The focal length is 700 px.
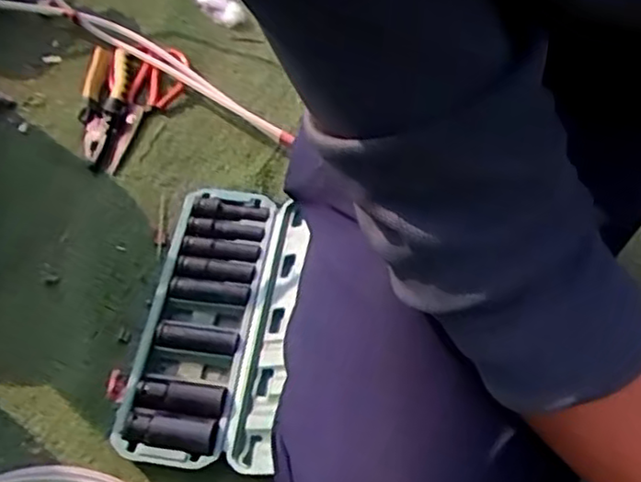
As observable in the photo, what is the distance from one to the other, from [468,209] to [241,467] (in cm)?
39.6

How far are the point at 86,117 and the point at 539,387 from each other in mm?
690

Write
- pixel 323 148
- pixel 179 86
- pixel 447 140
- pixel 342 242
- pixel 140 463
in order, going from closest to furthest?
pixel 447 140, pixel 323 148, pixel 342 242, pixel 140 463, pixel 179 86

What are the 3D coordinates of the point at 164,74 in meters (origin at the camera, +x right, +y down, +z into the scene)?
(-0.193, -0.205, 0.868)

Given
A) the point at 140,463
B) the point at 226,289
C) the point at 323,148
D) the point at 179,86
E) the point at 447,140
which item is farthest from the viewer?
the point at 179,86

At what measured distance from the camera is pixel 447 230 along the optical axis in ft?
0.931

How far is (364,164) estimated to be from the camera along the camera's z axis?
0.938ft

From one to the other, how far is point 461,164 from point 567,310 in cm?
8.7

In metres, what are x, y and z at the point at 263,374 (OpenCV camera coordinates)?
(-0.052, 0.122, 0.643)

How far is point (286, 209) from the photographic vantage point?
2.419 feet

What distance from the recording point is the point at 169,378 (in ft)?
2.109

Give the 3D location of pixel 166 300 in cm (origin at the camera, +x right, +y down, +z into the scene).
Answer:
(-14.9, 5.8, 68.2)

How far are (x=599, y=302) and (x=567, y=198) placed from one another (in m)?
0.051

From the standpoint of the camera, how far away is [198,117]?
33.08 inches

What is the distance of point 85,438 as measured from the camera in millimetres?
638

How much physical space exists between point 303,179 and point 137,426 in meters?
0.297

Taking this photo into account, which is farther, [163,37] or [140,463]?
[163,37]

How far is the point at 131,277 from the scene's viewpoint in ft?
2.346

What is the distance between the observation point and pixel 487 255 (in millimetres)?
286

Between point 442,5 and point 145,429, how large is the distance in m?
0.481

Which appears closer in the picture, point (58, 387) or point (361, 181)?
point (361, 181)

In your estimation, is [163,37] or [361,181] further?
[163,37]

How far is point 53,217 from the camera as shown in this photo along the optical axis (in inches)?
32.88
